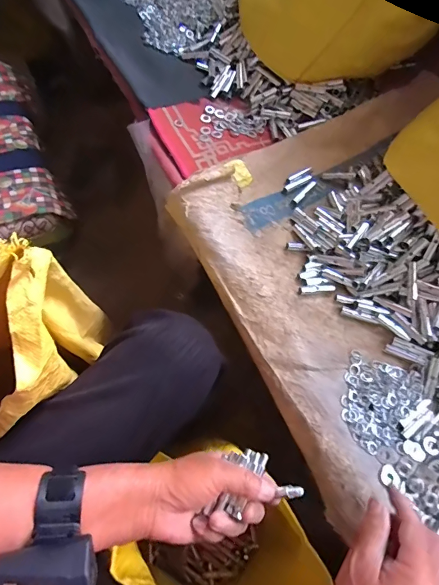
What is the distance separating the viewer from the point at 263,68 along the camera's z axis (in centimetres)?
58.4

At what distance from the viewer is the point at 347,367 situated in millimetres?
450

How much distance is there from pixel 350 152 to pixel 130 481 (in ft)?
1.65

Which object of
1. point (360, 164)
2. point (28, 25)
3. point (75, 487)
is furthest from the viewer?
point (28, 25)

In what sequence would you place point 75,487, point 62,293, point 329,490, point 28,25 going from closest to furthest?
point 75,487
point 329,490
point 62,293
point 28,25

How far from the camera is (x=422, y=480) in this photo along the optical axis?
39.9 cm

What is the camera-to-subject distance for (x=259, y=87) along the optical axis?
1.923 ft

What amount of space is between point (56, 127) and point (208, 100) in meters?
0.81

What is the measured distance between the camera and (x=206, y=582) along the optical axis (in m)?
0.66

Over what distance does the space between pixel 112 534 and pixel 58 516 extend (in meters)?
0.05

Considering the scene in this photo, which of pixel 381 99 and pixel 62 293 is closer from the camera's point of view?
pixel 62 293

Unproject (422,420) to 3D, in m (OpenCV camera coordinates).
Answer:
(0.206, 0.128, 0.424)

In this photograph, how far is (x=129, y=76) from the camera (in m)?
0.56

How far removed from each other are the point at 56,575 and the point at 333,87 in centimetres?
63.9

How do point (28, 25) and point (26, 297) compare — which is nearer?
point (26, 297)

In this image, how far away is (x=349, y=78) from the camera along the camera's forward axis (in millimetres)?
592

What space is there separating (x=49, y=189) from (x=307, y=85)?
475 millimetres

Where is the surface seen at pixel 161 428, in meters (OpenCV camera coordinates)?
(-0.062, 0.140, 0.420)

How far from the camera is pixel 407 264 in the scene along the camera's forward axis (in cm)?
46.4

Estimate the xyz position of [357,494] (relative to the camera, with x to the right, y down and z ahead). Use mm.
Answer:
(130, 189, 395)

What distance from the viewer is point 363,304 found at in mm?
470

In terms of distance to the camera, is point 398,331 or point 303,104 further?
point 303,104

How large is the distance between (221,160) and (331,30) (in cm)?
22.3
